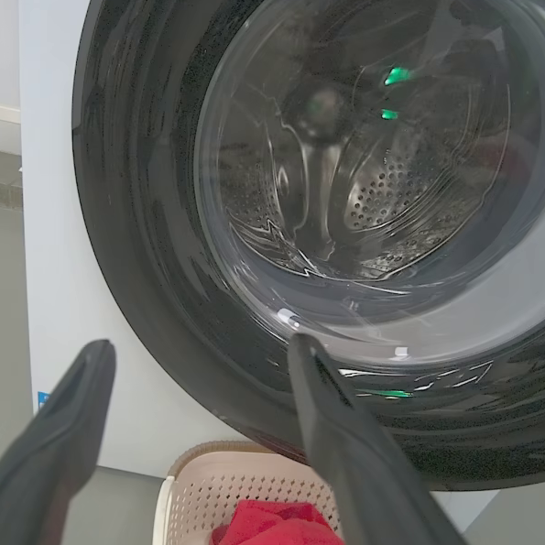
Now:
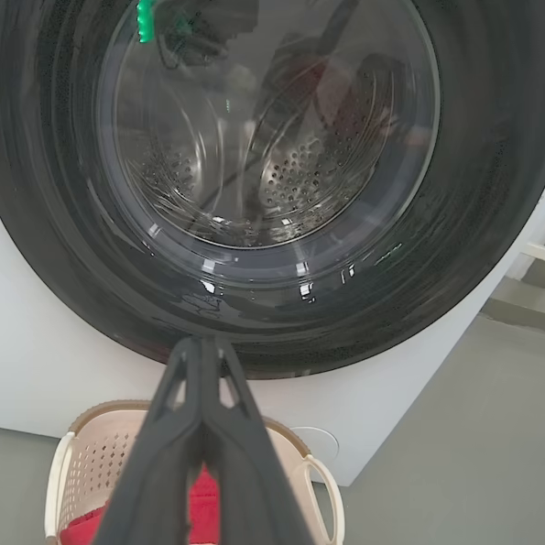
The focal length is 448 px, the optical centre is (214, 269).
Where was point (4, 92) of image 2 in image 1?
[100, 139]
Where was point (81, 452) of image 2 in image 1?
[179, 494]
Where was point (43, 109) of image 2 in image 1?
[136, 152]
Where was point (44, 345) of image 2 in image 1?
[136, 379]
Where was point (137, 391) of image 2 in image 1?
[228, 425]
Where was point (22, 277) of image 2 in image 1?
[116, 314]
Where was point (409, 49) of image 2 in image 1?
[513, 60]
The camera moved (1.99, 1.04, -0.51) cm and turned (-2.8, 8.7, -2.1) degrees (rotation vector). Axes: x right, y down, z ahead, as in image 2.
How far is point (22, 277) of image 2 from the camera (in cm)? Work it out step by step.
Same point in image 1: (116, 314)
Lens distortion: small
Corrected for the turn = (116, 314) rotated by (2.8, -8.7, 2.1) degrees = (41, 288)
Disparity in x = 41 − 22 = 19 px
Pixels from centre = 41 − 214 = -173 px
Depth = (focal length × move right − pixels from centre × move ahead) / disparity = (448 × 1.99 − (-173) × (-0.51)) / 19 = (891.52 − 88.23) / 19 = 803.29 / 19 = 42.3 cm
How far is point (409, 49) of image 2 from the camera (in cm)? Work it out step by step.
Same point in image 1: (513, 60)
Lens distortion: too large to triangulate
Depth ≈ 33.4 cm
